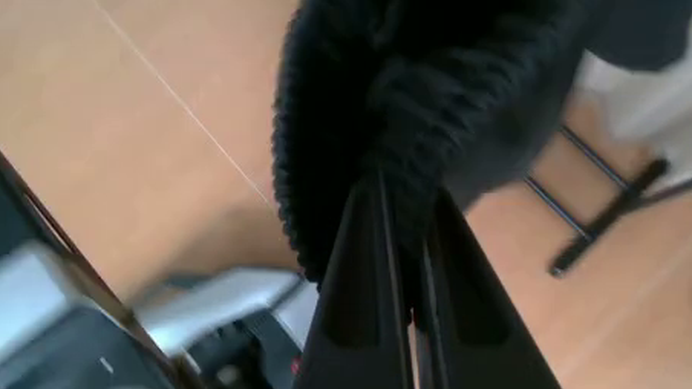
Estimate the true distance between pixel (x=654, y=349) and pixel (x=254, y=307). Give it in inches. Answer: approximately 36.4 in
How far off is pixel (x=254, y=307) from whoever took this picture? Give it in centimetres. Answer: approximately 94.8 cm
